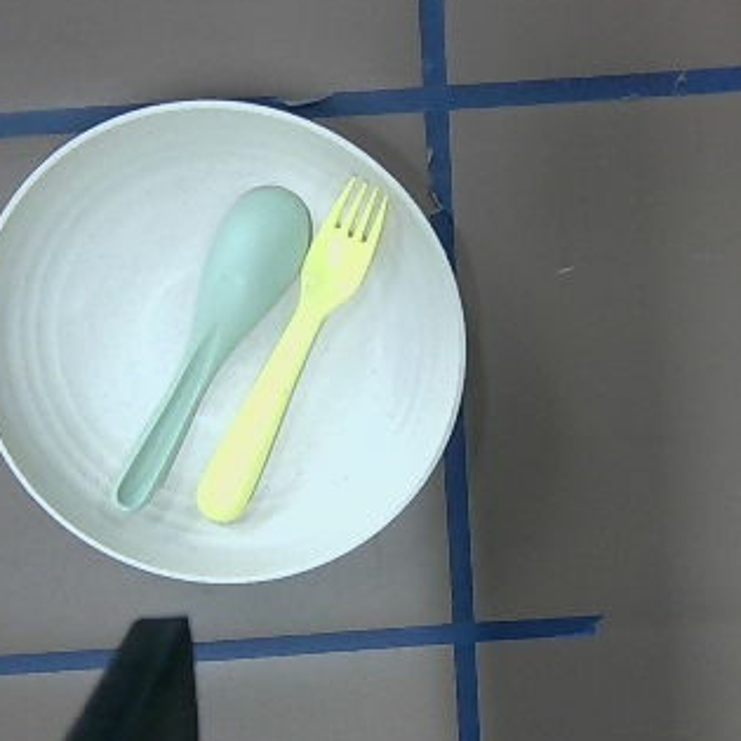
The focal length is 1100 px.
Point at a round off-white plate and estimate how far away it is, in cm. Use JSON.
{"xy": [81, 314], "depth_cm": 46.3}
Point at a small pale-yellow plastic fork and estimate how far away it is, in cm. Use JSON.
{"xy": [342, 250], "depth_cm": 45.3}
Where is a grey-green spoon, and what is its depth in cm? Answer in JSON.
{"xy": [252, 262], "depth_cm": 44.9}
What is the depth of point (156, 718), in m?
0.126
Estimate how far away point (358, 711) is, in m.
0.513
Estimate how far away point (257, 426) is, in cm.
46.6
